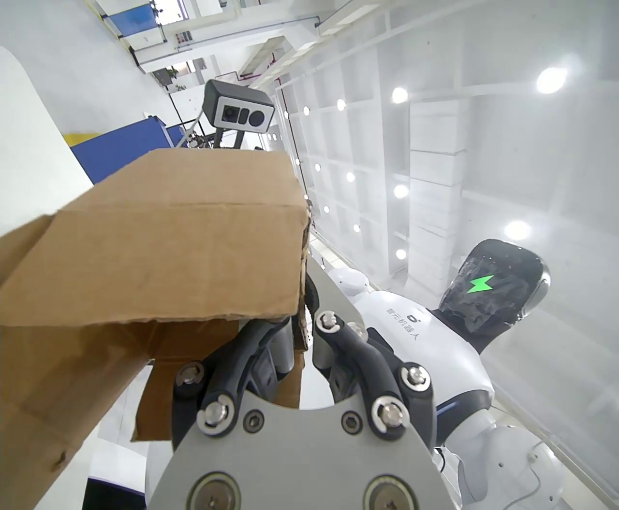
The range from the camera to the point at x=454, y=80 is 3.4 m.
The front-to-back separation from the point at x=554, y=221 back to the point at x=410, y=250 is 2.3 m.
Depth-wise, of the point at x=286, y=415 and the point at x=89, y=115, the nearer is the point at x=286, y=415.
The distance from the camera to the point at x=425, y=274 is 5.3 m.
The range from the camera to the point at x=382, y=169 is 5.1 m.
